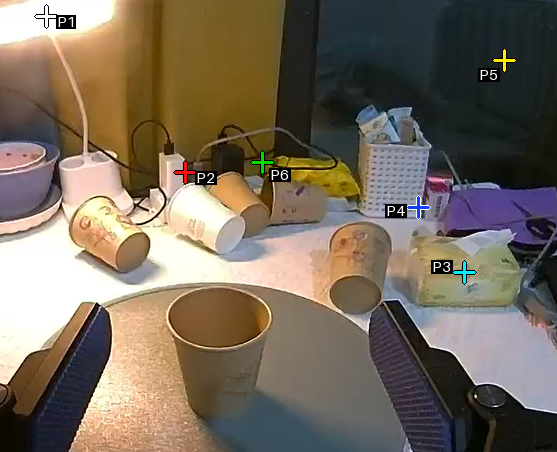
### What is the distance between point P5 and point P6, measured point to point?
63.9 centimeters

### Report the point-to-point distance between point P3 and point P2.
43.5 centimeters

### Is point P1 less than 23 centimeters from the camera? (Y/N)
N

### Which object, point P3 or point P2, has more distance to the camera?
point P2

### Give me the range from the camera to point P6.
71.0 centimeters

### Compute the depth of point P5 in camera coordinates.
87.4 centimeters

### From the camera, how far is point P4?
65.9 centimeters

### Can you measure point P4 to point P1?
57.5 centimeters

